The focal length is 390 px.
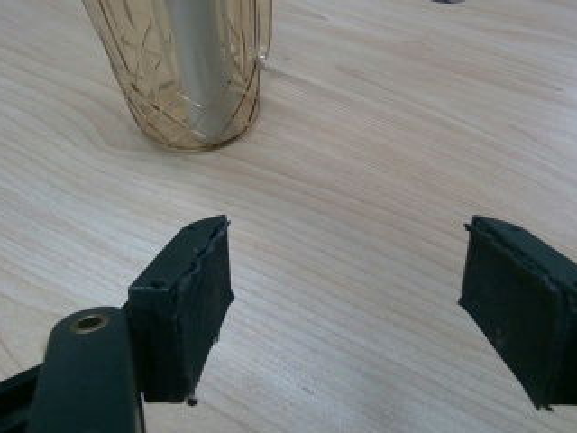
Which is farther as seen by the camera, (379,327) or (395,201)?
(395,201)

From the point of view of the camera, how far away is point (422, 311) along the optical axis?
16.0 centimetres

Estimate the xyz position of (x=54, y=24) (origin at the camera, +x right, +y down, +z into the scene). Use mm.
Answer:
(-166, -137, 288)

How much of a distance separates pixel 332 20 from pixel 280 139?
0.138 m

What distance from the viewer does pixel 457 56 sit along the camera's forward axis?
0.891ft

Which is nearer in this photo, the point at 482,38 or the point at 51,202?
the point at 51,202

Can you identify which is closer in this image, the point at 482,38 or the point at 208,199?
the point at 208,199

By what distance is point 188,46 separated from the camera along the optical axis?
0.166 metres

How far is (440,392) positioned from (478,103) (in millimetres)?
181

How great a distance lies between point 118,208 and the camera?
19.3 cm

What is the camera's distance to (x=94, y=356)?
6.0cm

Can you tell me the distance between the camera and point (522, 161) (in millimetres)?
211

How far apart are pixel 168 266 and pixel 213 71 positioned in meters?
0.130

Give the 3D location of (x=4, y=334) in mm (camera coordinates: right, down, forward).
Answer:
(-109, 45, 157)

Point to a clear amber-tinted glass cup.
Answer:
[183, 73]

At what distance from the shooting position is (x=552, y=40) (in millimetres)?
288

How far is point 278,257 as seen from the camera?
0.580 ft

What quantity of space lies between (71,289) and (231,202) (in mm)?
77
